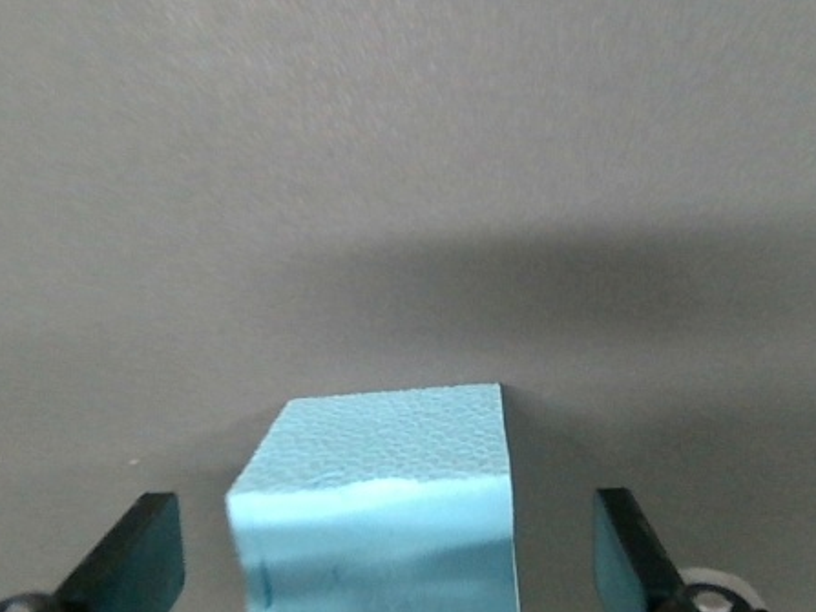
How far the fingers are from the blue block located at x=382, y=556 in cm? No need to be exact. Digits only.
3
